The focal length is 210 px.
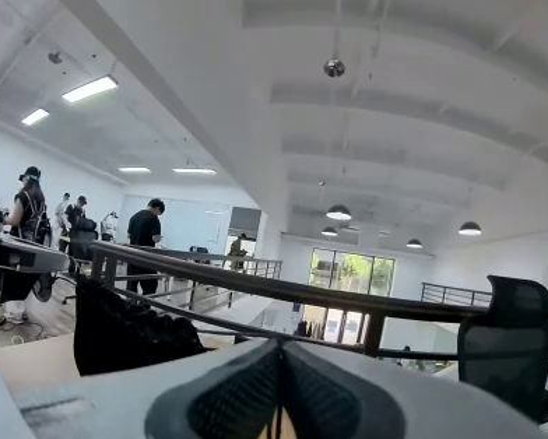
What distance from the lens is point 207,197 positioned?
216.04 inches

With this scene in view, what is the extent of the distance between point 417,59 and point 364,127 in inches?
63.17

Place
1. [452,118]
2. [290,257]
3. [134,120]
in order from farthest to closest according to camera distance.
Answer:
[290,257] → [134,120] → [452,118]

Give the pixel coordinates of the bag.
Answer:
(126, 326)

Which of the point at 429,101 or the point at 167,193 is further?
the point at 167,193

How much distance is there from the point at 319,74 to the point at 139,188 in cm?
558.5

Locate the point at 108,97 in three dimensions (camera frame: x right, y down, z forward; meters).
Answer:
(-3.076, -2.332, 3.106)

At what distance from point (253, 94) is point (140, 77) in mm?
1941

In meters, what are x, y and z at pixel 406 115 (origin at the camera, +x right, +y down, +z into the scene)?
(2.082, -1.694, 2.882)

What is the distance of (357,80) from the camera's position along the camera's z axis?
2.664 metres

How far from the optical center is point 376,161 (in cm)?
413.4

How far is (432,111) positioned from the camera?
9.061ft

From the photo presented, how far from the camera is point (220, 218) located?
5.377 m

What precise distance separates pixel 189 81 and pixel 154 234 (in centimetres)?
174.3

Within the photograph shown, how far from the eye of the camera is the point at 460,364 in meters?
0.428

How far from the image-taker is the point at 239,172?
294.0cm

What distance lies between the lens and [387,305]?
0.744m

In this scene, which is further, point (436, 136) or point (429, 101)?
point (436, 136)
